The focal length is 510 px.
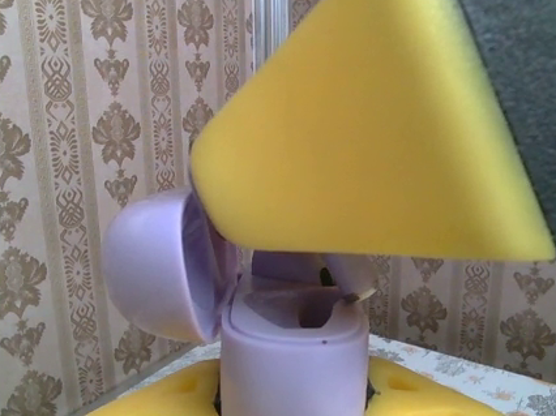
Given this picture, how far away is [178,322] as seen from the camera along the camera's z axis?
0.07 meters

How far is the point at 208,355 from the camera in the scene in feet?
2.20

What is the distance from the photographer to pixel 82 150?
554 millimetres

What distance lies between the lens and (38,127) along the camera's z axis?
1.665ft

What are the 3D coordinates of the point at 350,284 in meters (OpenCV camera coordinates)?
(0.010, 0.011, 0.074)

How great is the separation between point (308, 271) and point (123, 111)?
55.9 centimetres

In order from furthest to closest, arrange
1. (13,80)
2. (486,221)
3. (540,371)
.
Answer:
(540,371)
(13,80)
(486,221)

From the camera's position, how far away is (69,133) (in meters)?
0.54

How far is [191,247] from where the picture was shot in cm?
6.8

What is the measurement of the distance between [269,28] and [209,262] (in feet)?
2.45

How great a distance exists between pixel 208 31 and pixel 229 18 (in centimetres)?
5.1

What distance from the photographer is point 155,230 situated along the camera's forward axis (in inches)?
2.59

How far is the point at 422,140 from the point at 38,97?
53.2 cm

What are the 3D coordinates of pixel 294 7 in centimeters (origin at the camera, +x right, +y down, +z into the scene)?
(2.5, -30.3, 76.3)

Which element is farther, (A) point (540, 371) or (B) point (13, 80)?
(A) point (540, 371)

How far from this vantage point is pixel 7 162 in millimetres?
486

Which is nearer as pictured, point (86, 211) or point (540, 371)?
point (86, 211)

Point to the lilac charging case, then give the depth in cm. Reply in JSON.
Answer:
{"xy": [296, 398], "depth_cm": 6.2}
